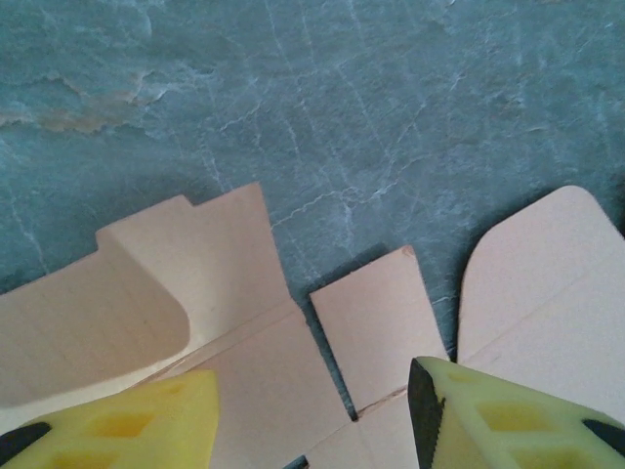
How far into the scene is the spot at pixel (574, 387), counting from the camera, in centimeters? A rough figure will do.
About 16 cm
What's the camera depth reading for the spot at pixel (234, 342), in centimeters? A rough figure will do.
About 11 cm
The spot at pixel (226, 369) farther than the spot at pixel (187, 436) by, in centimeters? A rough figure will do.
About 4 cm
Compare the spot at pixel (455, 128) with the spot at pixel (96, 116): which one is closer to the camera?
The spot at pixel (96, 116)
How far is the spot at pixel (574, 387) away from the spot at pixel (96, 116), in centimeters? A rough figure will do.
About 20 cm
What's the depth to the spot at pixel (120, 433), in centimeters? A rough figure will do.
About 6 cm
